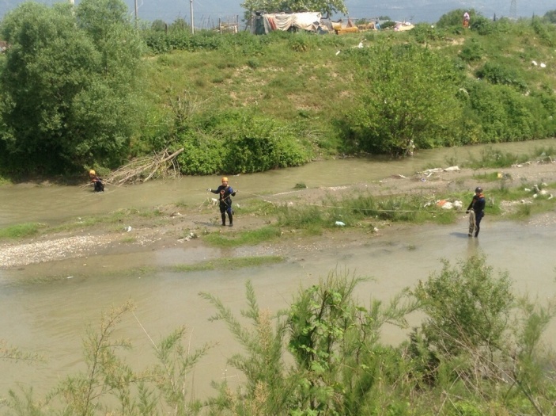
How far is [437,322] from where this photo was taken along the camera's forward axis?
7.87 meters

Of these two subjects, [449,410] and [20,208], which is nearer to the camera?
[449,410]

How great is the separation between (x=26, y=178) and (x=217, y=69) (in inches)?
469

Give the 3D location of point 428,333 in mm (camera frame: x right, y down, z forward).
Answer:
(1950, 1622, 7918)

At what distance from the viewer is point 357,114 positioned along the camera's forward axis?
27.0 meters

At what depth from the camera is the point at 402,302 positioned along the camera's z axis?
1154 centimetres

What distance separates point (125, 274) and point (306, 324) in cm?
861

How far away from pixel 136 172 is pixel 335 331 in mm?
18364

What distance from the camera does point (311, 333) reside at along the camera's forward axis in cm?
590

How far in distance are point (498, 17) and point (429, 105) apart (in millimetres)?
25645

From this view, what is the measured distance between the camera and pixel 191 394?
8398 mm

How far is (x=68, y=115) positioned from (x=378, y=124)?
12.6m

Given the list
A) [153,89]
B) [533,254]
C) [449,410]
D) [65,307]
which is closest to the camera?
[449,410]

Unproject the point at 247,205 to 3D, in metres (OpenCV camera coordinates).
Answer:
(-0.91, -0.07, 18.41)

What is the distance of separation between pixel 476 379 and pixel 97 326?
289 inches

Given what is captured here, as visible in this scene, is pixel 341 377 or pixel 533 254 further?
pixel 533 254

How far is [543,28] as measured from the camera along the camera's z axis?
133ft

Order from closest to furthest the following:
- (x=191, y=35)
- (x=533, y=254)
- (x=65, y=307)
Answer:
(x=65, y=307) → (x=533, y=254) → (x=191, y=35)

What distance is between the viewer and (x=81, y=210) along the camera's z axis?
19594 mm

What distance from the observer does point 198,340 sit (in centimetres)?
1041

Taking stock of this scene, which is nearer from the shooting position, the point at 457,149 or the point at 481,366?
the point at 481,366

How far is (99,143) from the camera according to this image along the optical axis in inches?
893

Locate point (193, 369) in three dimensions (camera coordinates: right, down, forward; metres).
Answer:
(-1.28, 2.44, 9.24)
